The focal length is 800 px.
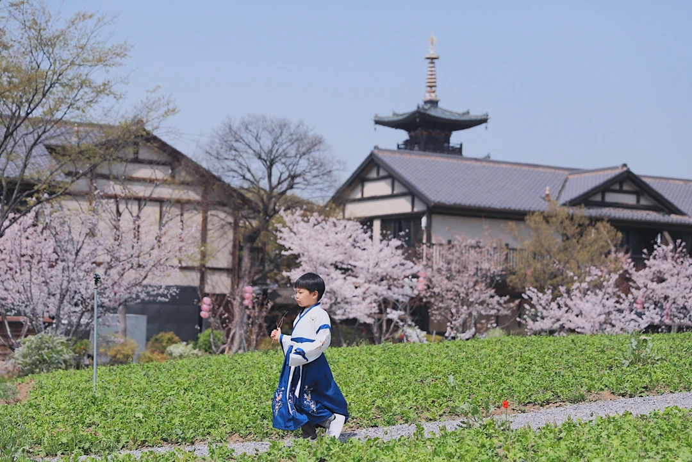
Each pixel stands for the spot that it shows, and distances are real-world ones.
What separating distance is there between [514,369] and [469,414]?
120 inches

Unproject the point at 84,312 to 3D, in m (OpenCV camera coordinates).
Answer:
(-6.19, 1.92, 18.91)

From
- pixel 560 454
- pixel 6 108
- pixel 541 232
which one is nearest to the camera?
pixel 560 454

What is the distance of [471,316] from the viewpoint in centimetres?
2638

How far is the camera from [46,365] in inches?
665

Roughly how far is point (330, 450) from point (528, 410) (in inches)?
143

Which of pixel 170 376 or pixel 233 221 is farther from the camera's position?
pixel 233 221

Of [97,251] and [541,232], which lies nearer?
[97,251]

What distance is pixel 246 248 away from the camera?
88.1 ft

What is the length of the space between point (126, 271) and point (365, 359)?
8.86m

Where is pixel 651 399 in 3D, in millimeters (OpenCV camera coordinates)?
(3933, 2162, 10273)

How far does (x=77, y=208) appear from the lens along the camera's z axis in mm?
24391

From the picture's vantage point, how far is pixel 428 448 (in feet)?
24.1

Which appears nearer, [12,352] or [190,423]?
[190,423]

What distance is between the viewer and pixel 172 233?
24422mm

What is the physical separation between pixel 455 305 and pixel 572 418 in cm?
1555

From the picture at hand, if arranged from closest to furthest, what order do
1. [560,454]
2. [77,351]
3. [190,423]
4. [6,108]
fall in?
[560,454]
[190,423]
[6,108]
[77,351]

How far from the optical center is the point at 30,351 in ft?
55.5

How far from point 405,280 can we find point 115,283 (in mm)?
9107

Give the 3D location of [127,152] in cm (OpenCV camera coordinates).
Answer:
(-651, -234, 2384)

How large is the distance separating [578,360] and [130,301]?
507 inches

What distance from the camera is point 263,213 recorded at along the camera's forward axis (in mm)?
26953

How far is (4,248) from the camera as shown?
21.2 meters
